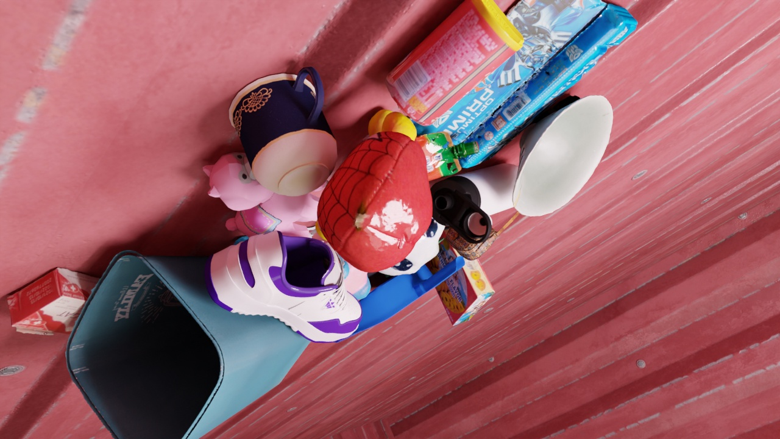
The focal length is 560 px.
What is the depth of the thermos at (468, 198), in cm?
77.0
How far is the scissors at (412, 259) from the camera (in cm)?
98.3
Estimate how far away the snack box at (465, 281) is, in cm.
104.1
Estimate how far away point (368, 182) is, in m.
0.50
